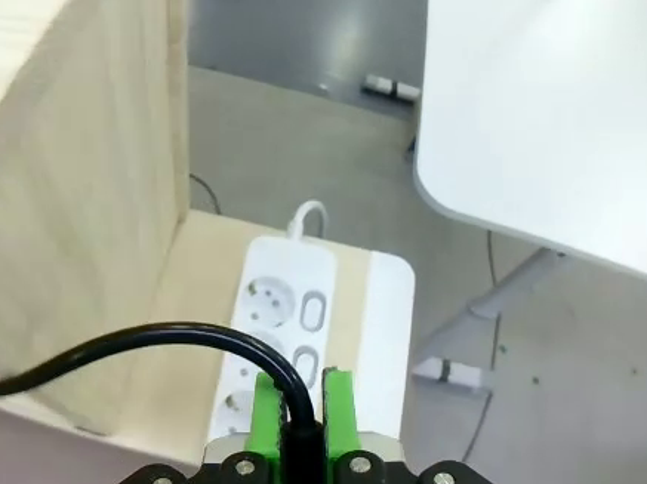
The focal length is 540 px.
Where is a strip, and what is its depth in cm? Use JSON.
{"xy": [381, 338], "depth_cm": 42.0}
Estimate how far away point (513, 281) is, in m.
0.872
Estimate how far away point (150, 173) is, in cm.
30.7
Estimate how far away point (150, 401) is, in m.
0.373
